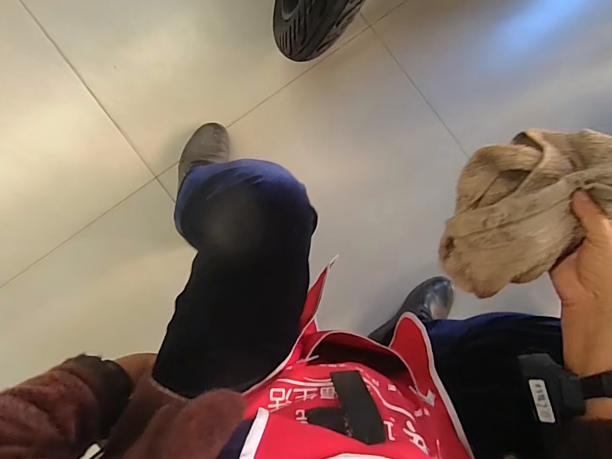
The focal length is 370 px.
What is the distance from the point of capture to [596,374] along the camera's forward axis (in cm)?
34.0

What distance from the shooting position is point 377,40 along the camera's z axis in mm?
898

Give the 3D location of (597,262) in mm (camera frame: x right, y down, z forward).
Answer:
(282, 32, 365)

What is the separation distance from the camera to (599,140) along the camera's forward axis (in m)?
0.39

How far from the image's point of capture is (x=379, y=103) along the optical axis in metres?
0.93

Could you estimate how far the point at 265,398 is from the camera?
368 millimetres

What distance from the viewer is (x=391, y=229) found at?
3.077 feet

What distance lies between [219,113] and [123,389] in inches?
23.16

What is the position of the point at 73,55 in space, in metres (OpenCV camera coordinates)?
(-0.487, -0.365, 0.785)

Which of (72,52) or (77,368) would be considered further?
(72,52)

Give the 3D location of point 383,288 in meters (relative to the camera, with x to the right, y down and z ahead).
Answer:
(0.189, 0.144, 0.906)

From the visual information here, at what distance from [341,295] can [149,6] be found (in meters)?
0.78

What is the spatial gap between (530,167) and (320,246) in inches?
23.89

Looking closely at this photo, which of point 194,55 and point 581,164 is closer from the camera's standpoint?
point 581,164

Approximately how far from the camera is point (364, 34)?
89.5cm

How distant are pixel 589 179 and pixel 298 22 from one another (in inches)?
18.86

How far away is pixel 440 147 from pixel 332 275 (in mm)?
398

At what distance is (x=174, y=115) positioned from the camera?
81.6 cm

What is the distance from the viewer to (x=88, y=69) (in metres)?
0.79

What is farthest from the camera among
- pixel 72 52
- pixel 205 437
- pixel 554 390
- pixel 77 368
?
pixel 72 52

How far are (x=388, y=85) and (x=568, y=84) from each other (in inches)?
18.82

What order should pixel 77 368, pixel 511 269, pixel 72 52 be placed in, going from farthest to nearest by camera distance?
pixel 72 52 → pixel 77 368 → pixel 511 269

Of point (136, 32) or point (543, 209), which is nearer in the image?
point (543, 209)
